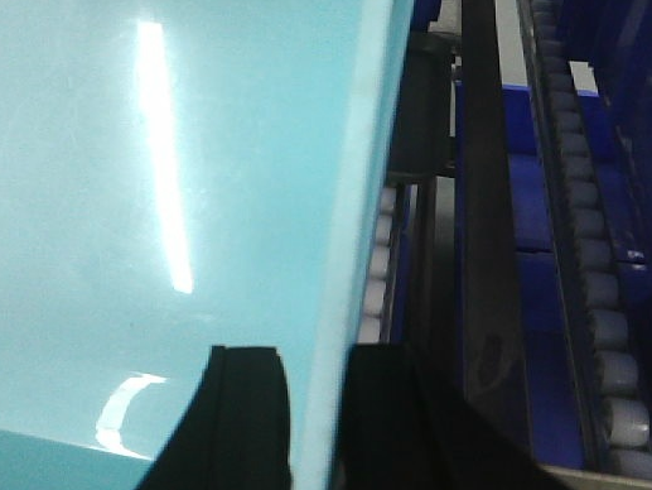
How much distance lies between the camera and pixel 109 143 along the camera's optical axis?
0.212 metres

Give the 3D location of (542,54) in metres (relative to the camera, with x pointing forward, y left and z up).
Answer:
(0.689, -0.239, 0.210)

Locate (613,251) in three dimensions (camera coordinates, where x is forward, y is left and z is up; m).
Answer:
(0.499, -0.225, -0.005)

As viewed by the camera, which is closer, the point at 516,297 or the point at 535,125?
the point at 516,297

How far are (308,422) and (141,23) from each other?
0.170m

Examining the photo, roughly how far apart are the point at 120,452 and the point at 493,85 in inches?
20.20

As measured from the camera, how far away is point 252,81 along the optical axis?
8.68 inches

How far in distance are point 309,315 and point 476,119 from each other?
0.397m

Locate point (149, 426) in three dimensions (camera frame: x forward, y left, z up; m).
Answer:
(0.206, 0.058, -0.059)

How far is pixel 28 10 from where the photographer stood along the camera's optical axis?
0.211 m

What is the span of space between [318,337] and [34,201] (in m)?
0.149

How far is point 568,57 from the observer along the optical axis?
26.79 inches

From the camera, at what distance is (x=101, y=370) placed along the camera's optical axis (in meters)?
0.205

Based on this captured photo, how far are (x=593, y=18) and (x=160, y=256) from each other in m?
0.572

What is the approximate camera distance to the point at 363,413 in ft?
0.307

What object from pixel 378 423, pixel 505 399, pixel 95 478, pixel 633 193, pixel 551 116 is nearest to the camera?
pixel 378 423

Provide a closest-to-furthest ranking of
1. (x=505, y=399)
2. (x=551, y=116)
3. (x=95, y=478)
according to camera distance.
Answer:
(x=95, y=478) → (x=505, y=399) → (x=551, y=116)

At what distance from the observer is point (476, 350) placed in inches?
15.53

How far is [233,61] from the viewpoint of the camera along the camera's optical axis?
220 millimetres

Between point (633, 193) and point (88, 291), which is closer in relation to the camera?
point (88, 291)

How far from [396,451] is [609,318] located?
0.415m

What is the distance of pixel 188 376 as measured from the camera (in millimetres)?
207

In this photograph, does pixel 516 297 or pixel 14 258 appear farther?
pixel 516 297
